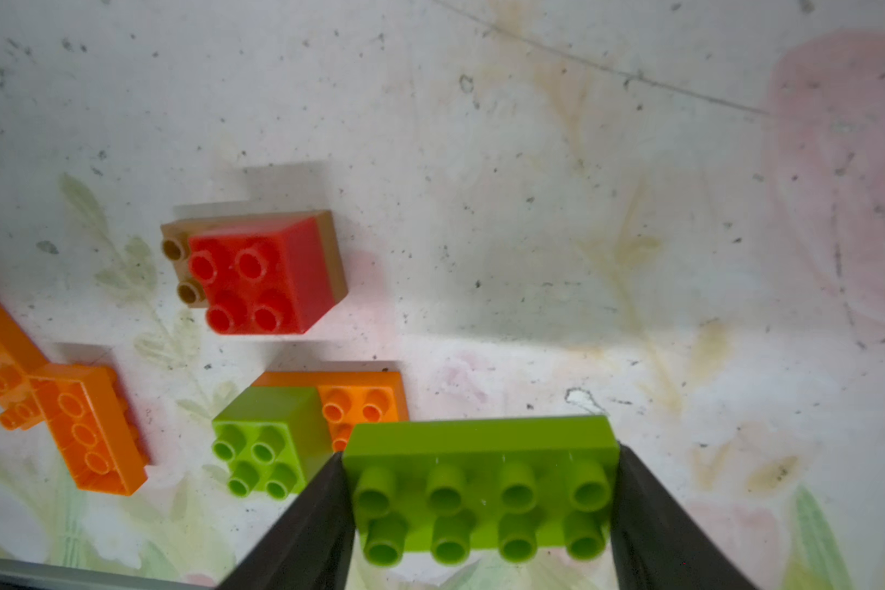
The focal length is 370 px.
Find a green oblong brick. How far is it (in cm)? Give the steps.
Position in the image: (479, 498)
Edges: (352, 497), (612, 487)
Apparent span = √((612 − 352)² + (497 − 487)²) = 260 px
Physical span ≈ 5.8 cm
Distance from the camera = focal length × physical span ÷ apparent span = 370 × 5.8 ÷ 260 = 8.3 cm
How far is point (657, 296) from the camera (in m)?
0.124
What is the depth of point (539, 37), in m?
0.105
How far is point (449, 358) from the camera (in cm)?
14.5
